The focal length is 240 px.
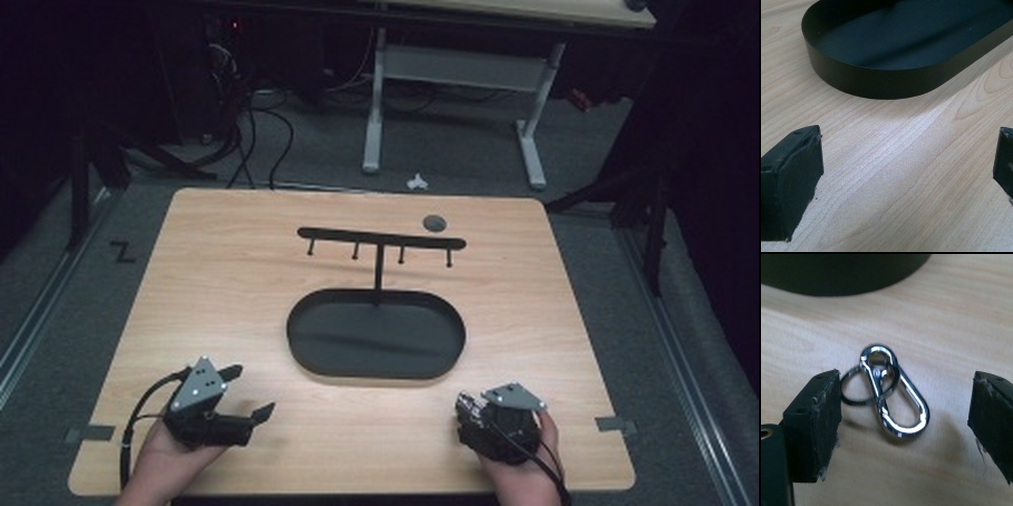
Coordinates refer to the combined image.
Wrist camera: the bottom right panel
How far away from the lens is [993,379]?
0.087 meters

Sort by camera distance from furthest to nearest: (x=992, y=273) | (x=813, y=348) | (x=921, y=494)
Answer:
(x=992, y=273), (x=813, y=348), (x=921, y=494)

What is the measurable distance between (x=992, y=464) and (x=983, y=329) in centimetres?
7.4

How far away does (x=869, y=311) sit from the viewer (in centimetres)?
13.8

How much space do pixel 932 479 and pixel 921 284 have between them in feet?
0.367

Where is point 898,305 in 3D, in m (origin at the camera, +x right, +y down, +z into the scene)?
(0.007, -0.043, 0.142)

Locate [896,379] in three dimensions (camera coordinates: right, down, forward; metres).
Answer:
(0.005, 0.000, 0.118)

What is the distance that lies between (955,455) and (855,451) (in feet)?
0.145

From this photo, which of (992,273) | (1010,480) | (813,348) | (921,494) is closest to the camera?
(1010,480)

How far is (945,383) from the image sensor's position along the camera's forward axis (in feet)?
0.401

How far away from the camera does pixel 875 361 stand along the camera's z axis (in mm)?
124

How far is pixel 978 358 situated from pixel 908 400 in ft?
0.150

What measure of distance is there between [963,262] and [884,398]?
112 millimetres

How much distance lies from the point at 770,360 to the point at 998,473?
0.119 meters

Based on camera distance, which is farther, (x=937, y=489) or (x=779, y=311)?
(x=779, y=311)

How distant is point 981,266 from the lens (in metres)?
0.161

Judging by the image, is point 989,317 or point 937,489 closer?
point 937,489

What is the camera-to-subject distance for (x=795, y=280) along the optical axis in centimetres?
13.1

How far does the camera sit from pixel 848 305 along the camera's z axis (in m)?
0.139

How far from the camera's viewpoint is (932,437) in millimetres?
110

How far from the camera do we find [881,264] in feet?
0.420

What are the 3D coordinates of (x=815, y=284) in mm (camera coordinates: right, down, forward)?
(-39, -52, 132)
